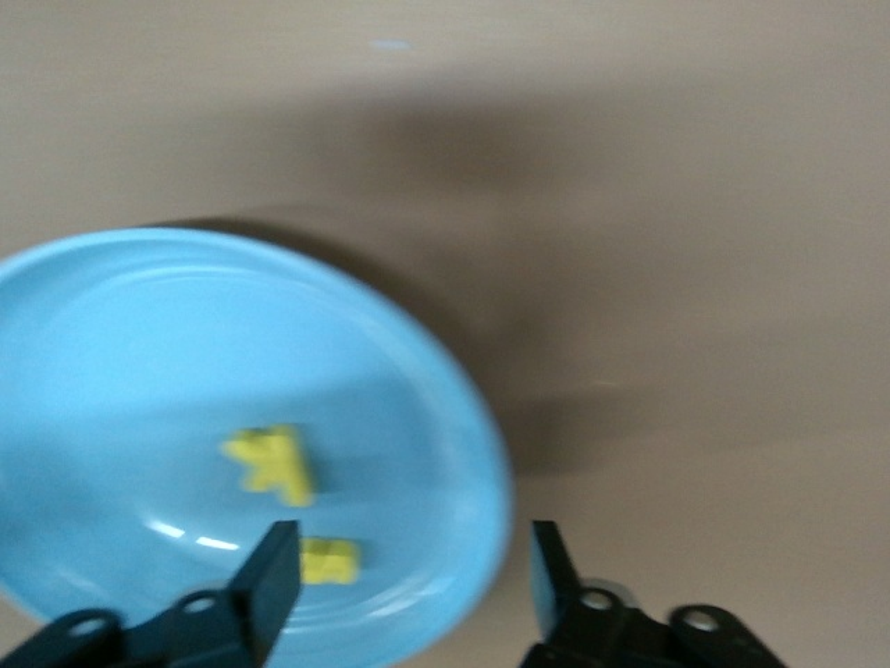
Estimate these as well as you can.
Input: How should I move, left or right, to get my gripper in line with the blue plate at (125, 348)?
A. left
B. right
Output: A. left
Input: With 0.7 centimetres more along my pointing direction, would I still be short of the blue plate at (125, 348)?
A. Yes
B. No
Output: A. Yes
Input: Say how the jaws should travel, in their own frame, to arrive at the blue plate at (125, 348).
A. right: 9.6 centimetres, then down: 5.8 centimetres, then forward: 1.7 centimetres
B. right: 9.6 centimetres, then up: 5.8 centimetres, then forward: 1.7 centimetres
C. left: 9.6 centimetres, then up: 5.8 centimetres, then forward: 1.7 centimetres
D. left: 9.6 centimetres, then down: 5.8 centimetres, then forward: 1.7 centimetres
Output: C. left: 9.6 centimetres, then up: 5.8 centimetres, then forward: 1.7 centimetres
